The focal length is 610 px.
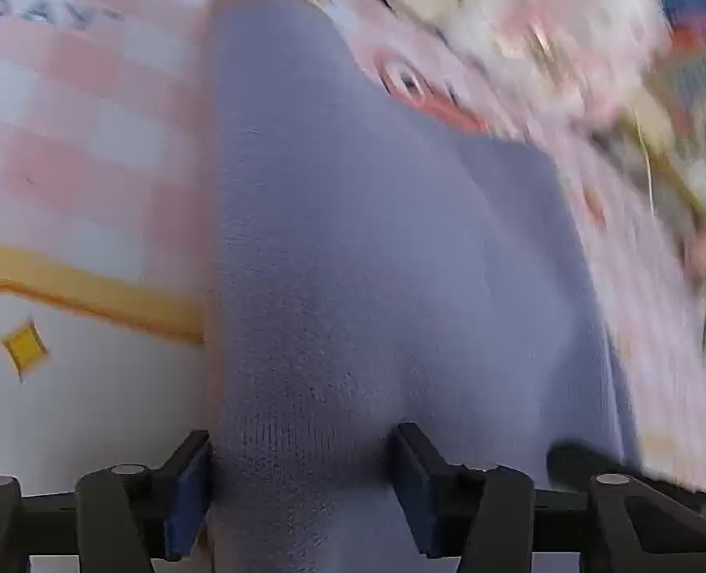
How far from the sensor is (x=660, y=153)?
24.53 inches

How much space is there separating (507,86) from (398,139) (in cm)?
28.9

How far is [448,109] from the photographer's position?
373 mm

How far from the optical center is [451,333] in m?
0.165

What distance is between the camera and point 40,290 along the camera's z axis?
157 mm

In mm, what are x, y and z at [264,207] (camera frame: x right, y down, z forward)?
(-21, -19, 145)

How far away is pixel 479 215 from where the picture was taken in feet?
0.659

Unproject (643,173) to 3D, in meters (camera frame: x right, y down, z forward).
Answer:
(0.332, -0.128, 0.626)

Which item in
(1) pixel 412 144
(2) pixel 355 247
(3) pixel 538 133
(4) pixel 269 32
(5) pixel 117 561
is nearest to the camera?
(5) pixel 117 561

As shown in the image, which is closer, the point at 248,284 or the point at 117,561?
the point at 117,561

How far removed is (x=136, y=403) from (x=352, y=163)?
0.300 feet

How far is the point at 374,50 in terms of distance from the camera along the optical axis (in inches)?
13.49

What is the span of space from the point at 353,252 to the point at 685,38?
0.587 m

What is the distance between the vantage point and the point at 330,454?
0.126m

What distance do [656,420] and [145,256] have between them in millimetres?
396

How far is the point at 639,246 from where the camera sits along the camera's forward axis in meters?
0.550

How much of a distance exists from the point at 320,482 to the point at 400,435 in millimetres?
21

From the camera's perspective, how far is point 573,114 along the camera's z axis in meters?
0.493

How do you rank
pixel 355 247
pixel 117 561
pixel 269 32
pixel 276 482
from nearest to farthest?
pixel 117 561, pixel 276 482, pixel 355 247, pixel 269 32

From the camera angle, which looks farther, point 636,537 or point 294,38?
point 294,38

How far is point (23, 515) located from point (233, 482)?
0.048 meters

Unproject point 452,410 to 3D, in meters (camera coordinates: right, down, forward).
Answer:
(0.027, 0.033, 0.157)

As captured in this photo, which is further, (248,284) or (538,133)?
(538,133)
